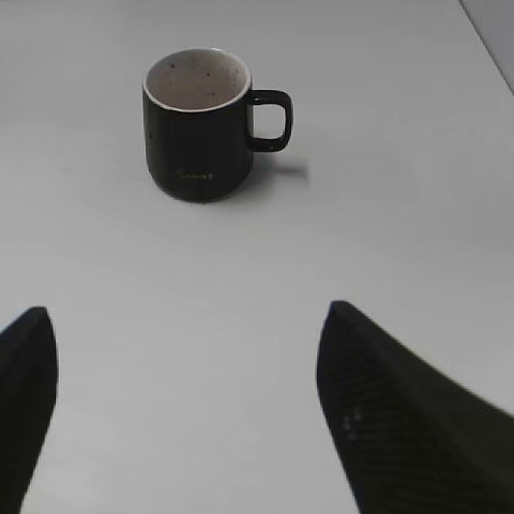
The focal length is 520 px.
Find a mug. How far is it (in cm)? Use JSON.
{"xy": [200, 96], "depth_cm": 43.5}
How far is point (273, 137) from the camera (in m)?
0.470
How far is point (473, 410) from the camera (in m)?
0.077
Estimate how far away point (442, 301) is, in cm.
36.4
